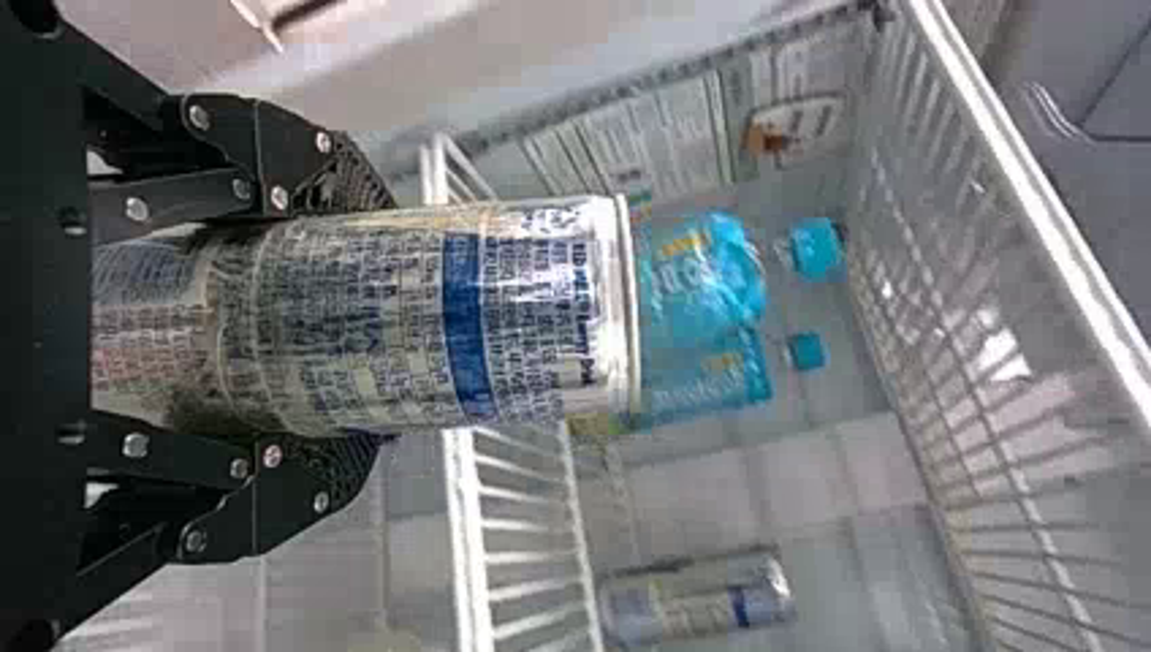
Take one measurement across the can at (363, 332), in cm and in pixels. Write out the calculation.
True size ≈ 4.9 cm
Endpoints: (355, 216), (370, 430)
Size in pixels = √((370 - 355)² + (430 - 216)²) = 215 px
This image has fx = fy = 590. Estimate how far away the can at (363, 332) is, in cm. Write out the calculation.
Depth = focal length · true size / size in pixels = 590 · 4.9 / 215 = 13.4 cm
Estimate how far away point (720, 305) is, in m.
0.306
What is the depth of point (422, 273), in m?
0.126
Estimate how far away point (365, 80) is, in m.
0.350
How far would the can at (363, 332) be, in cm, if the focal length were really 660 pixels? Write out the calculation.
Depth = focal length · true size / size in pixels = 660 · 4.9 / 215 = 15.0 cm
